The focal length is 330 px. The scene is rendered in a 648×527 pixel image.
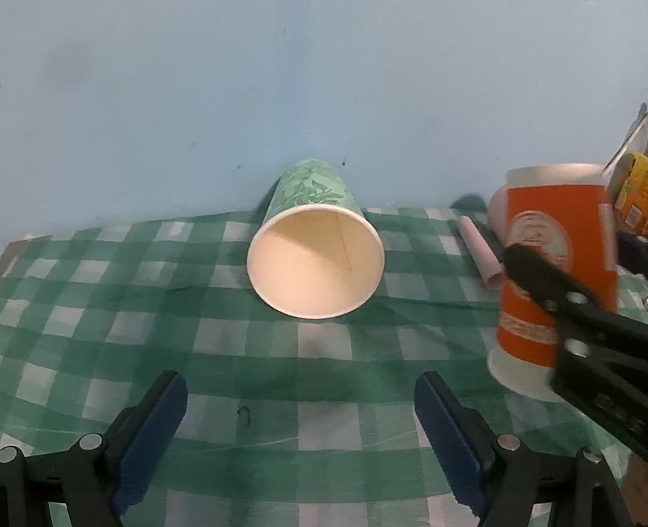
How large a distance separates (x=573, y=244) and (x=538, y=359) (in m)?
0.057

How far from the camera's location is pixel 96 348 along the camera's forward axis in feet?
0.632

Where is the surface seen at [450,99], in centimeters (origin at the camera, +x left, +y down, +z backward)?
(-13.1, -16.7, -28.9)

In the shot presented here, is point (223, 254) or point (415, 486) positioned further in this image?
point (223, 254)

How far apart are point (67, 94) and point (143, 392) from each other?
28.3 cm

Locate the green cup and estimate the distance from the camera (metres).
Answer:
(315, 254), 0.256 metres

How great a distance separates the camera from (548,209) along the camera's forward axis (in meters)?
0.125

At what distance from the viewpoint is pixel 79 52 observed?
19.1 cm

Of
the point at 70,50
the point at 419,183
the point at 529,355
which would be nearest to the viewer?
the point at 529,355

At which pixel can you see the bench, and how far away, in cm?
(87, 308), 22.0 cm

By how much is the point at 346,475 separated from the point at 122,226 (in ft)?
1.031

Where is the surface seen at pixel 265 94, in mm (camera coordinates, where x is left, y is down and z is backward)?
(49, -152, -266)

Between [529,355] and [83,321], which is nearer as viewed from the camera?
[529,355]

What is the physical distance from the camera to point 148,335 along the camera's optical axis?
208 millimetres

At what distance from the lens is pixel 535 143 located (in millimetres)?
331

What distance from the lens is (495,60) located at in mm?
260

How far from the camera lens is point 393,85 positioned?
27.5 cm

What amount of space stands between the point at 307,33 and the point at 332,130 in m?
0.098

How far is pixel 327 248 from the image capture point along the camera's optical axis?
251 millimetres
